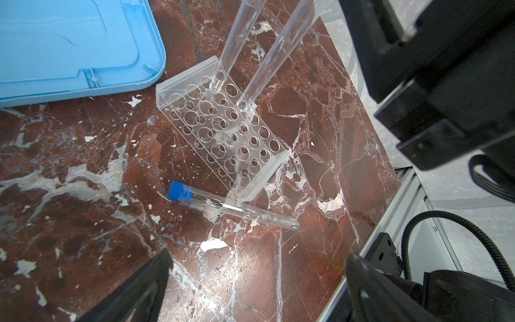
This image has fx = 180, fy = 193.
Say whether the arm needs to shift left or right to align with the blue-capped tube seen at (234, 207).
Measured against the claw, the blue-capped tube seen at (234, 207) lies left.
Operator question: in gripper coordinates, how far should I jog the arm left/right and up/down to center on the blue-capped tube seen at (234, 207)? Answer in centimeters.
To center the blue-capped tube seen at (234, 207) on the tool axis, the gripper moves 2.3 cm left and 5.0 cm down.
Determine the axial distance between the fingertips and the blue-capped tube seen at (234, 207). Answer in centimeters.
Along the gripper's pointing direction, the blue-capped tube seen at (234, 207) lies ahead of the fingertips by 10.1 cm.
